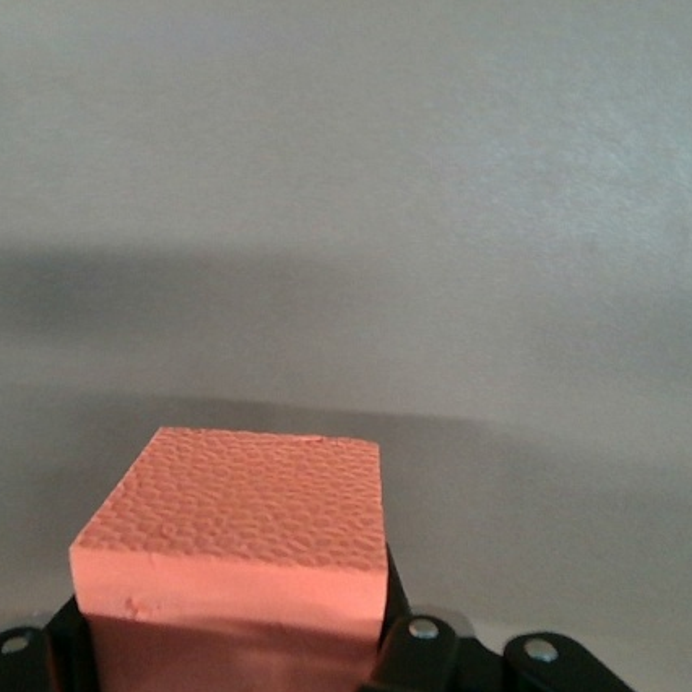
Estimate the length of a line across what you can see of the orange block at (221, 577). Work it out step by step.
Physical size ≈ 5.6 cm
Endpoints: (73, 577), (385, 577)
Size in pixels = 385 - 73 = 312 px
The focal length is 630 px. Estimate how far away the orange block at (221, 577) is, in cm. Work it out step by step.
Depth = focal length * physical size / size in pixels = 630 * 5.6 / 312 = 11.3 cm
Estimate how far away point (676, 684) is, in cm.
22.3
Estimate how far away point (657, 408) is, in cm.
20.7
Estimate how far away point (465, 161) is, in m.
0.201
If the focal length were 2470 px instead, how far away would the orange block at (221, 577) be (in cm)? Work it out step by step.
Depth = focal length * physical size / size in pixels = 2470 * 5.6 / 312 = 44.3 cm
